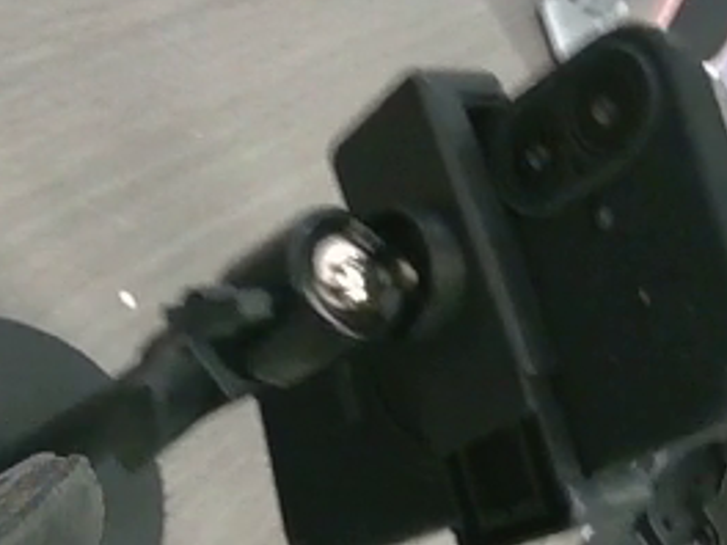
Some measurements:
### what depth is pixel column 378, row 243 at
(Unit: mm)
It's about 199mm away.

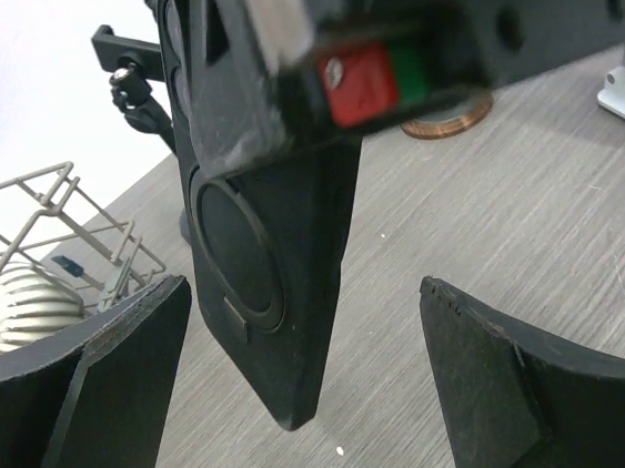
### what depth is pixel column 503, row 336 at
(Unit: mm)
It's about 93mm away.

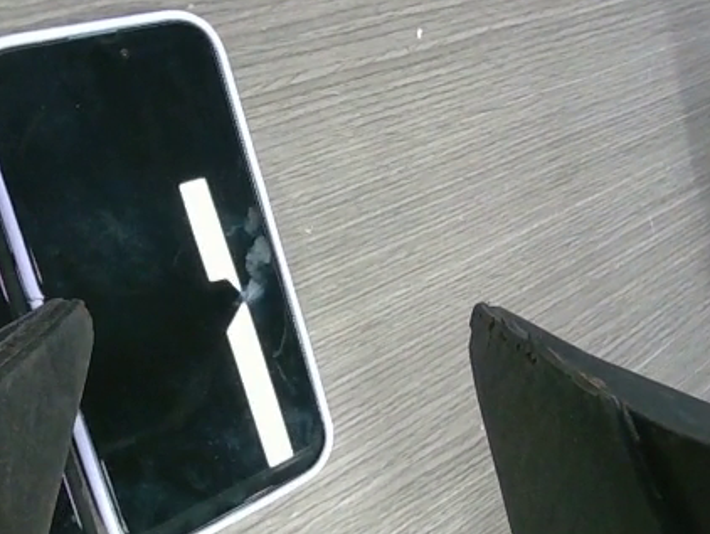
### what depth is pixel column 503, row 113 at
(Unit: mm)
It's about 276mm away.

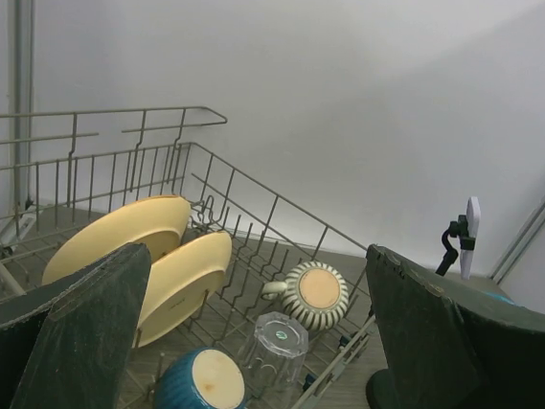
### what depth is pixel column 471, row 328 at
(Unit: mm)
It's about 77mm away.

